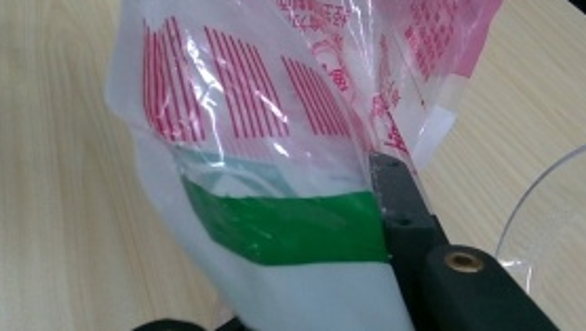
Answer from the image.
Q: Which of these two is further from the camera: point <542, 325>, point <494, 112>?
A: point <494, 112>
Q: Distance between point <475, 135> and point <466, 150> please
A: 0.020 metres
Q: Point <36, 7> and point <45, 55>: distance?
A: 0.061 metres
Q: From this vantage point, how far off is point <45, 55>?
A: 0.338 metres
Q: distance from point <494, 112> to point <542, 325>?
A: 0.345 metres
